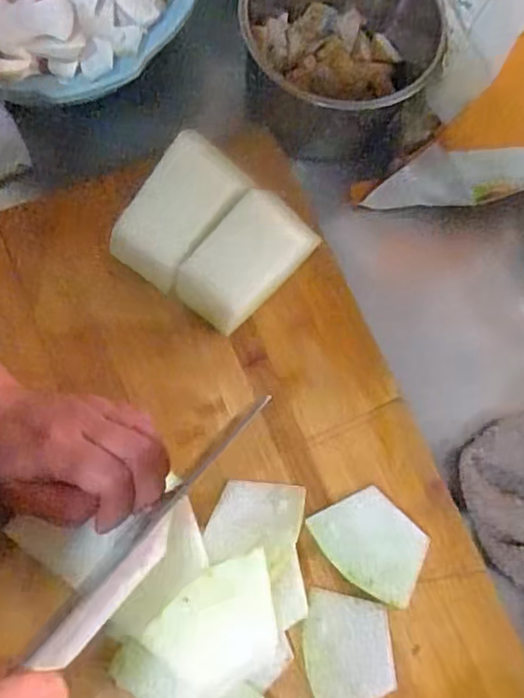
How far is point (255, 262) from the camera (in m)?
0.373
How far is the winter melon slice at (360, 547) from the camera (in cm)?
38.3
